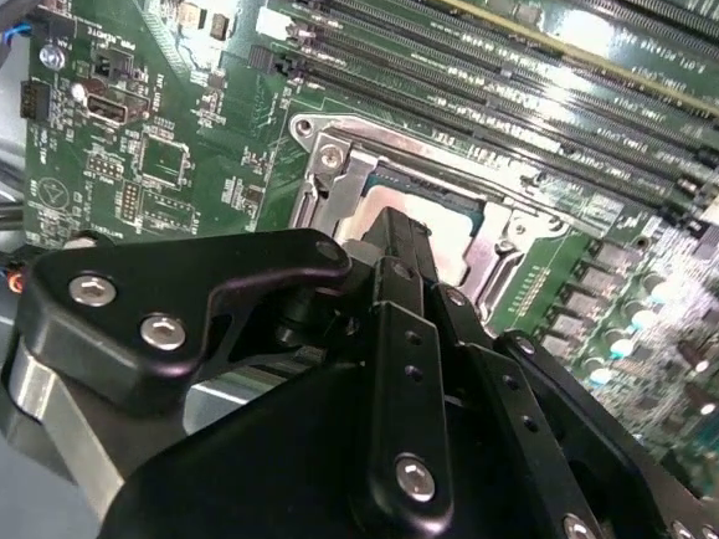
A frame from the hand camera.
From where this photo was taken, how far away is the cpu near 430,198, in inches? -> The cpu near 430,198 sits about 6.7 inches away.
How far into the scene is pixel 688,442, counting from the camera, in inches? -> 8.4 inches.
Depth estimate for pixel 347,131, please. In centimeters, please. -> I'd say 16.6 centimeters.
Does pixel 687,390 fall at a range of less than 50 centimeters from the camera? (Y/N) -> Y
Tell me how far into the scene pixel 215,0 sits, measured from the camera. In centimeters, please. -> Approximately 15.4 centimeters.
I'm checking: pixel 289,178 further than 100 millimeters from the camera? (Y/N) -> Y
